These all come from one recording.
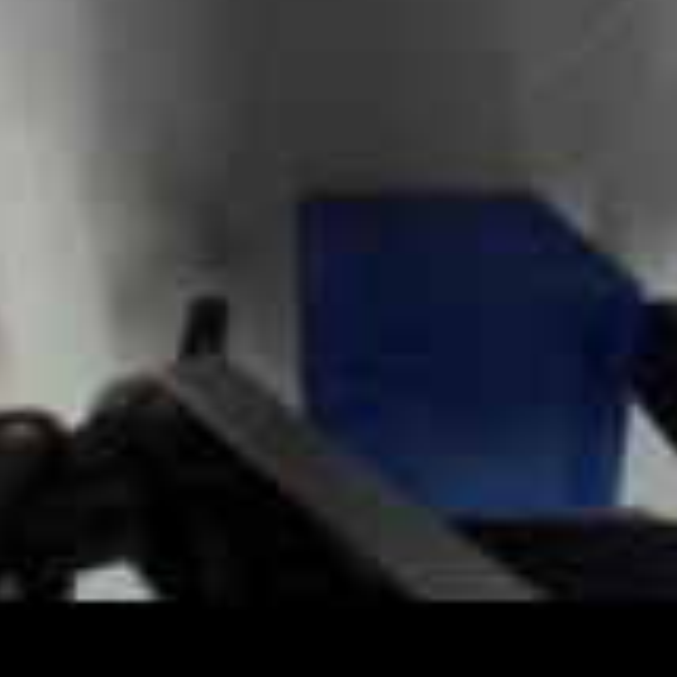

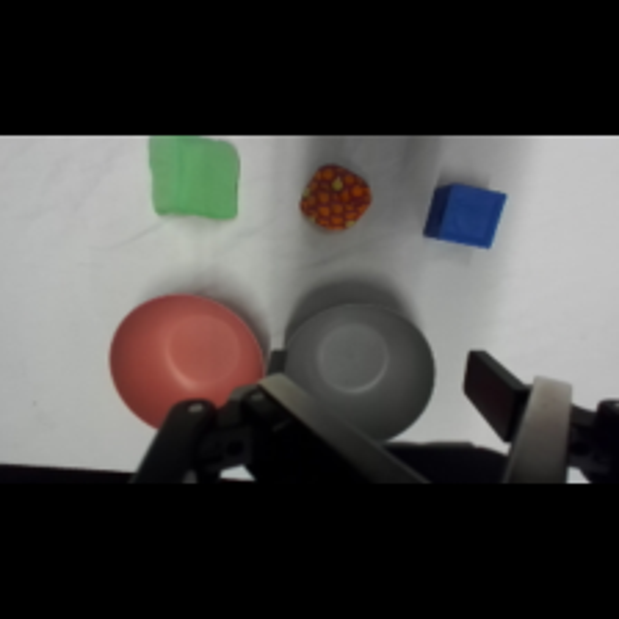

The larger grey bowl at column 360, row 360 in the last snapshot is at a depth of 426 millimeters.
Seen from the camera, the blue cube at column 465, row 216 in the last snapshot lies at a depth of 336 millimeters.
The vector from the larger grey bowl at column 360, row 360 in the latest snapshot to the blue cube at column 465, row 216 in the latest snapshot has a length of 204 millimeters.
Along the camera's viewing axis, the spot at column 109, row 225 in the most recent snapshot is 393 millimeters out.
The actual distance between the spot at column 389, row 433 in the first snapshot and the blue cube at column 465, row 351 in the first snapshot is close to 19 millimeters.
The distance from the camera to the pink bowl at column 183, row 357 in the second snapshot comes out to 429 millimeters.
